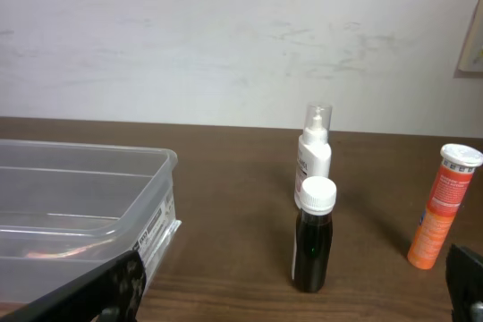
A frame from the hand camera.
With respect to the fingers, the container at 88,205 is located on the left.
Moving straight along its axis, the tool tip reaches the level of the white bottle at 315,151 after 23.9 centimetres.
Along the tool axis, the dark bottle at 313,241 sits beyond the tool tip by 12.4 centimetres.
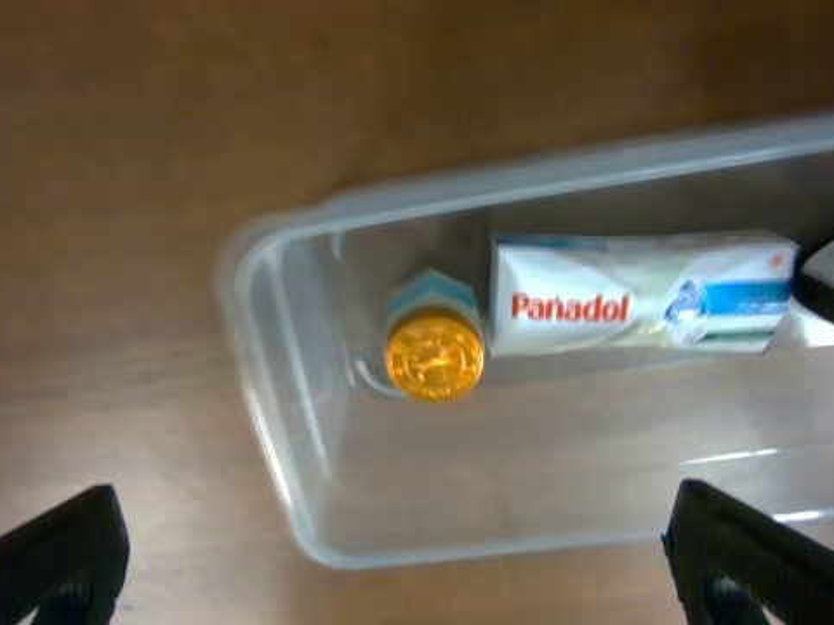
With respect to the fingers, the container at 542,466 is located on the right.
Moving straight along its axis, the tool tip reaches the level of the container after 17.2 centimetres.
